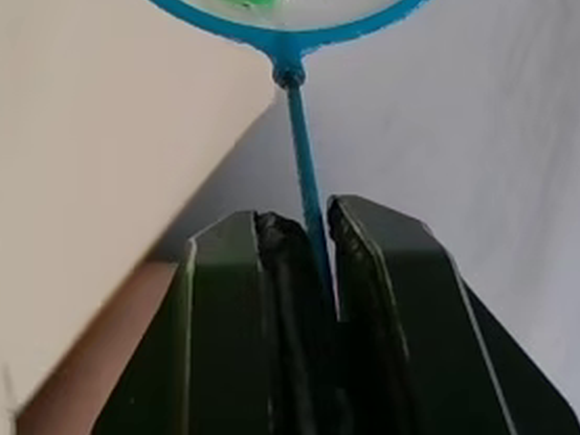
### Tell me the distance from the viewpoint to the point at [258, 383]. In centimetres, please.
6.3 centimetres

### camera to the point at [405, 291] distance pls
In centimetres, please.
6.9 centimetres

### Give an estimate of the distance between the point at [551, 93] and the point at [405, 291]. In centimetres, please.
63.6 centimetres

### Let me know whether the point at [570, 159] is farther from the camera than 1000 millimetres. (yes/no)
no

